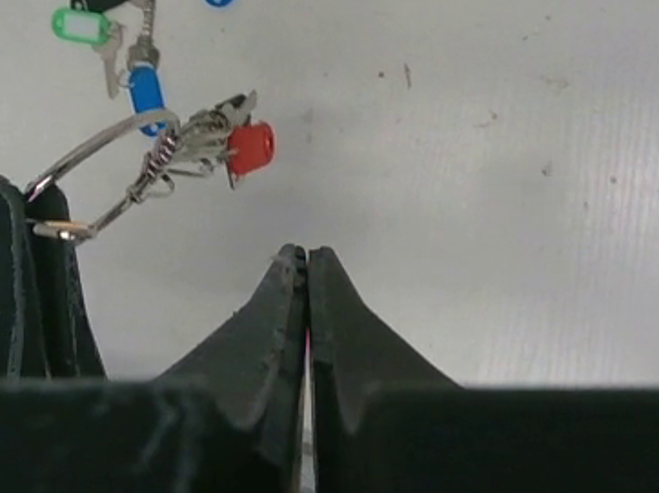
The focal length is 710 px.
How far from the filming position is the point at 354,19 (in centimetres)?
42.6

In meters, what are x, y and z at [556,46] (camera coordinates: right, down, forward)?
(0.129, -0.114, 0.395)

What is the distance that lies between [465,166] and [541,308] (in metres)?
0.094

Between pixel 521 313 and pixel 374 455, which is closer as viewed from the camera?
pixel 374 455

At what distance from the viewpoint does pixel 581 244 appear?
0.407 meters

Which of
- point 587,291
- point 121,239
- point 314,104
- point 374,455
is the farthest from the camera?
point 121,239

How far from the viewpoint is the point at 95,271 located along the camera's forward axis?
507mm

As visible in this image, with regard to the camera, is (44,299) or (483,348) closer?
(44,299)

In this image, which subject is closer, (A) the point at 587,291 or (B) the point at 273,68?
(A) the point at 587,291

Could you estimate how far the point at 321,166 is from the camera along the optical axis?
446 mm

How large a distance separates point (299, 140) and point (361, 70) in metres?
0.060

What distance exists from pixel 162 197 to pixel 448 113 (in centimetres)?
20.0

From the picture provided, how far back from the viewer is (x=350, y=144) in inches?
17.27

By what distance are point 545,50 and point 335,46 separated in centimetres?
12.5

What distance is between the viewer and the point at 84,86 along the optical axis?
0.489 metres

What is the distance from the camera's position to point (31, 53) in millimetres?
499

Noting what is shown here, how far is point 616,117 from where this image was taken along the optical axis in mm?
392

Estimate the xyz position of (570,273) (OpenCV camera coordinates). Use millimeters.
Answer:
(138, 15, 411)

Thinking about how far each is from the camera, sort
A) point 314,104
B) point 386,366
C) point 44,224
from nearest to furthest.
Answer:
point 386,366, point 44,224, point 314,104

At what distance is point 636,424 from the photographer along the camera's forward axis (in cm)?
3.5

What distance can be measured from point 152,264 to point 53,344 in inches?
11.45

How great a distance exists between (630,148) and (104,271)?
1.161ft

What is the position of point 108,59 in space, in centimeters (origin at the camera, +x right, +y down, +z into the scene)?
(-15.4, -13.1, 48.0)
